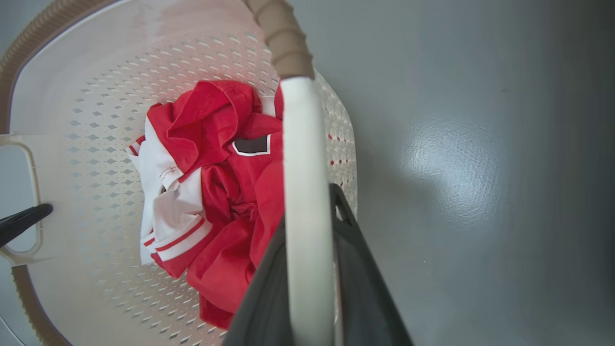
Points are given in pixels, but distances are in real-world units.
how far pixel (550, 53) from pixel (212, 222)
Roughly is fine.
Answer:
26 cm
Compare the depth of pixel (67, 202) and pixel (434, 71); which is closer to the camera?
Answer:
Pixel (434, 71) is nearer.
Estimate how far from the lens pixel (447, 210) is. Roughly is fine.
Answer:
Maybe 18 cm.
When you look at this photo, can you tell me which of the two, pixel (87, 297) or pixel (550, 53), is positioned farther away from the camera that took it?
Answer:
I think pixel (87, 297).
